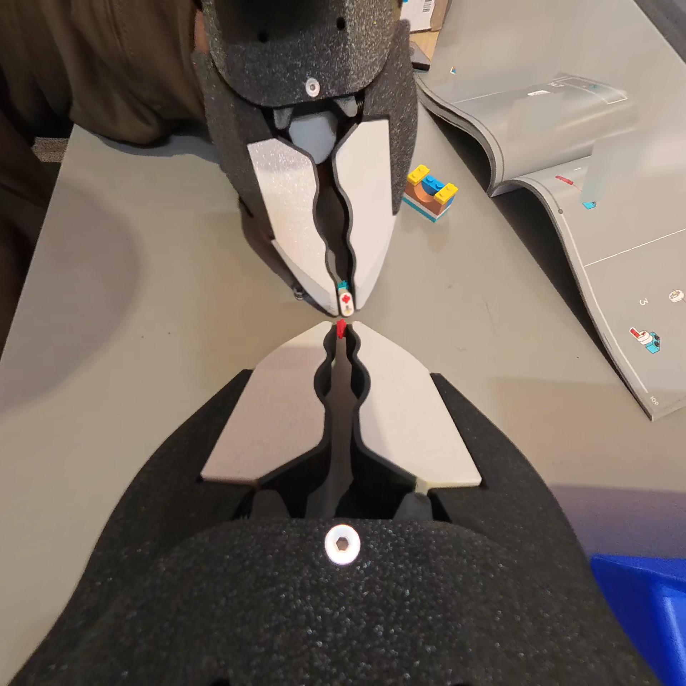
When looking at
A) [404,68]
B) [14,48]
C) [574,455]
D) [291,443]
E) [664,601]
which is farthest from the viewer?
[14,48]

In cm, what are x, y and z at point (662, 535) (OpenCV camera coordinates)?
(16.1, 9.7, 14.5)

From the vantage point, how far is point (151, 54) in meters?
0.177

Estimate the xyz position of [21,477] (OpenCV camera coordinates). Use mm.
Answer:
(-161, 68, 145)

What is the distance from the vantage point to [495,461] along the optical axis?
0.069 m

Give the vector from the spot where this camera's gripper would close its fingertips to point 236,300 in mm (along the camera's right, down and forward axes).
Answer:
(-68, -19, 38)

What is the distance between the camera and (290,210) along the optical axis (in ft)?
0.459

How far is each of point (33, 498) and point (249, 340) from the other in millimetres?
128

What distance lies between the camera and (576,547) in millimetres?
54

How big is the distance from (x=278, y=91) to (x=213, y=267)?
0.354 ft

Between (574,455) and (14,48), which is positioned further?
(14,48)

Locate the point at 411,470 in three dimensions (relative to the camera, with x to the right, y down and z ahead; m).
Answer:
(0.016, 0.029, 0.066)

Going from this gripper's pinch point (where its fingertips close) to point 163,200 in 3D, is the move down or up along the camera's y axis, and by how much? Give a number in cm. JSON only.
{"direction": "up", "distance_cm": 9.5}

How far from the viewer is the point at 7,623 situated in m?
0.125

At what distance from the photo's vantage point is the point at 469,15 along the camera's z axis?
0.997ft

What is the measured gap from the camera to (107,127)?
208 mm

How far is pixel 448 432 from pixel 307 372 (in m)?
0.046

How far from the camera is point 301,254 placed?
14.9 cm

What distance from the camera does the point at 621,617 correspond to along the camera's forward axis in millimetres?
106

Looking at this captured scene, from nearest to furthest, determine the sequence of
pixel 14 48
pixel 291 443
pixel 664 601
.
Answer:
pixel 291 443 < pixel 664 601 < pixel 14 48

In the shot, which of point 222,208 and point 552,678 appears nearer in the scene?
point 552,678

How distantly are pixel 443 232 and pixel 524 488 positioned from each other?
0.605 feet

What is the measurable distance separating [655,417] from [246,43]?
0.272 meters

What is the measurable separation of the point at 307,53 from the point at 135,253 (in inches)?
6.19

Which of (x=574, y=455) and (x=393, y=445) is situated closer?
(x=393, y=445)

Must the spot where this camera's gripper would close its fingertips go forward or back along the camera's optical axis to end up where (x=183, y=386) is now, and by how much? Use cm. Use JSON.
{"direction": "forward", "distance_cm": 1.9}

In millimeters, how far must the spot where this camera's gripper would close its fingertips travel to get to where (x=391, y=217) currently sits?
62
